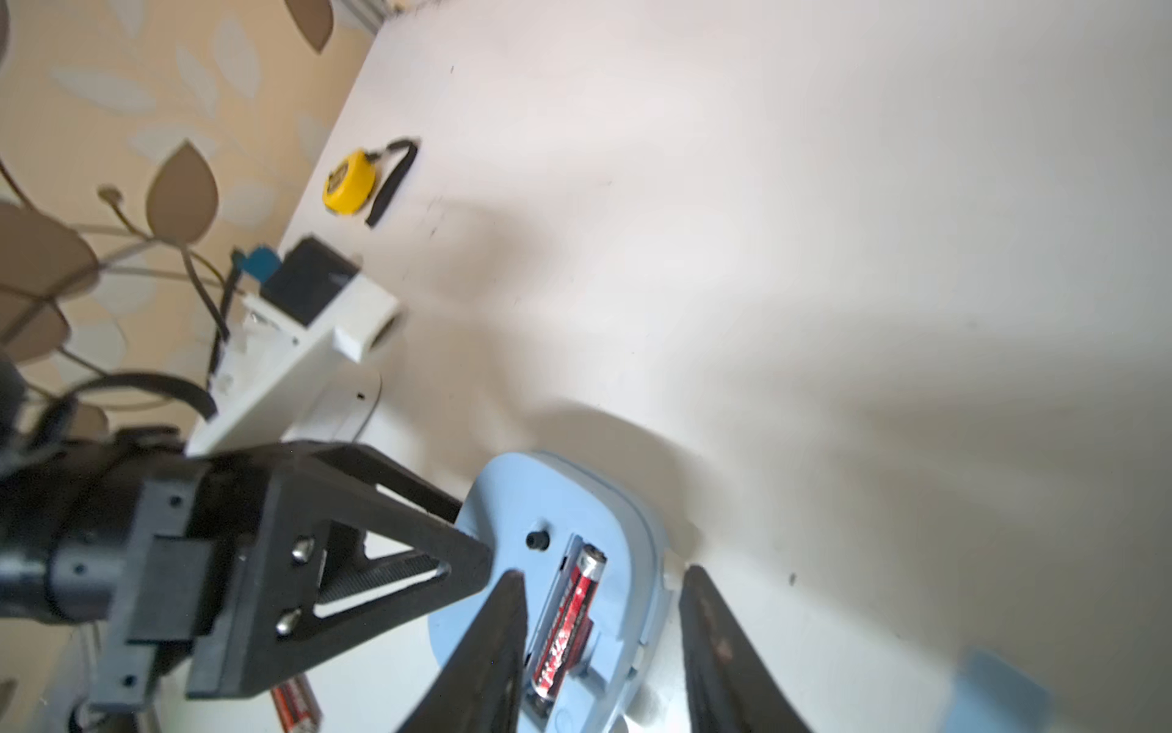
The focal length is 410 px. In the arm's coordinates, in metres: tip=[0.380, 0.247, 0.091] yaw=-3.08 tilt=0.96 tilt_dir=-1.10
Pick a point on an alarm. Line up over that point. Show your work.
Alarm: at (501, 507)
Going straight down, the gripper lands at: (697, 572)
Offset right in the picture: about -0.071 m
Offset up in the picture: about 0.022 m
Picture right, in the arm's axes = (cos(yaw), sin(yaw)) = (cos(-3.08), sin(-3.08)) = (-0.998, -0.062)
Picture up, in the arm's axes = (-sin(yaw), cos(yaw)) = (0.062, -0.998)
Move = offset right * picture right + offset up * picture up = -0.071 * (-0.998, -0.062) + 0.022 * (0.062, -0.998) = (0.072, -0.018) m
Goal = tip + move = (0.380, 0.247) + (0.072, -0.018) = (0.452, 0.229) m
Length of the move = sqrt(0.072^2 + (-0.018)^2) = 0.074 m
Lined up before the move (within 0.02 m)? 0.074 >= 0.02, so no
